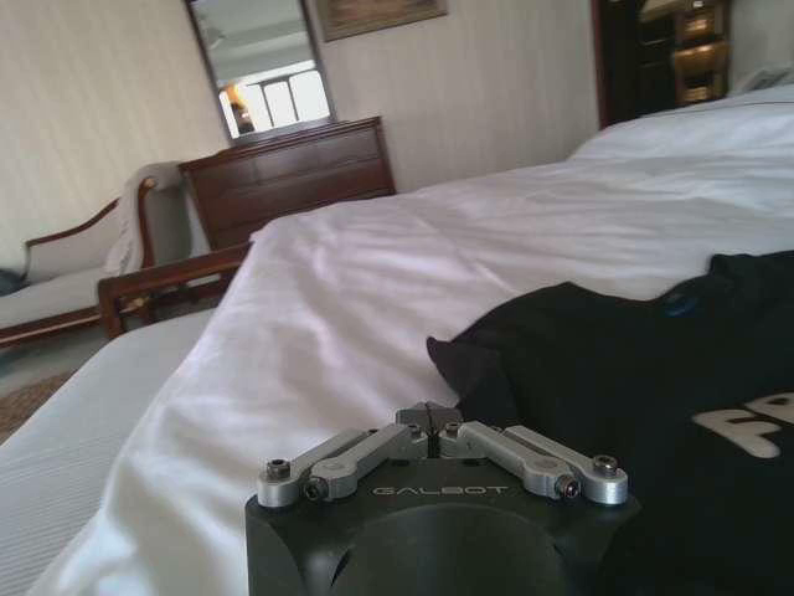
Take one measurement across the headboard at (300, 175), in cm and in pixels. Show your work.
True size ≈ 112.8 cm
Endpoints: (196, 208), (384, 149)
Apparent size = √((384 − 196)² + (208 − 149)²) = 197 px
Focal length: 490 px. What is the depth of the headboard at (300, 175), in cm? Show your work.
Depth = focal length × true size / apparent size = 490 × 112.8 / 197 = 280.6 cm
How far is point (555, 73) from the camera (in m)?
3.30
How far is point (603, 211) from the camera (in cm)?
75.3
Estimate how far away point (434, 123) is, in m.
3.29
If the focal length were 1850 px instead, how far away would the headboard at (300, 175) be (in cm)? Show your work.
Depth = focal length × true size / apparent size = 1850 × 112.8 / 197 = 1059.3 cm
